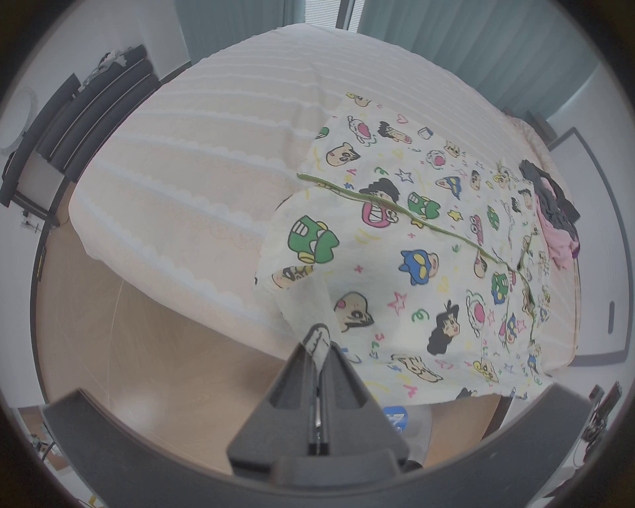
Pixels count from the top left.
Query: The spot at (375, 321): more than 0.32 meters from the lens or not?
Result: Nope
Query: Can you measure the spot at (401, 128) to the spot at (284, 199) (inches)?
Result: 9.9 inches
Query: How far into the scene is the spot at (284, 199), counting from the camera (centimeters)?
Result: 17.4 centimeters
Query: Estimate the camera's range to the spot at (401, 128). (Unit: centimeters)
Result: 23.8 centimeters
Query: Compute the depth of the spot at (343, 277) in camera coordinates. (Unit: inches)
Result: 6.3 inches
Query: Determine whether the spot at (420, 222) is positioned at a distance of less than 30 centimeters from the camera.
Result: Yep
